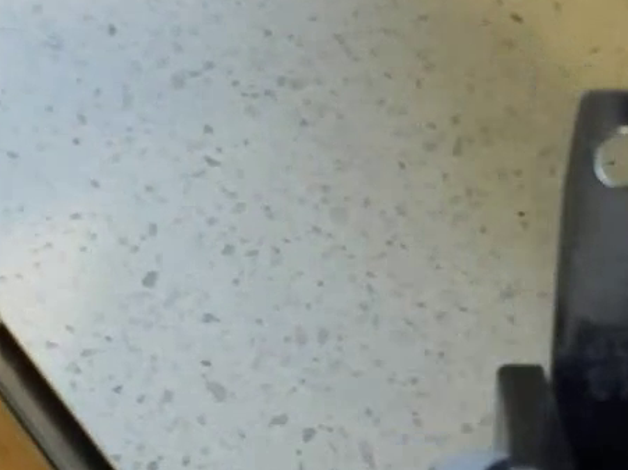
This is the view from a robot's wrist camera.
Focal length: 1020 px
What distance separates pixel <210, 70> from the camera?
roughly 0.309 meters
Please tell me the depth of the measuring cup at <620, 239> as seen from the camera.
roughly 0.142 meters
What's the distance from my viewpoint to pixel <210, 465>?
roughly 0.273 meters
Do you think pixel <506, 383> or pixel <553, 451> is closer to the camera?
pixel <553, 451>
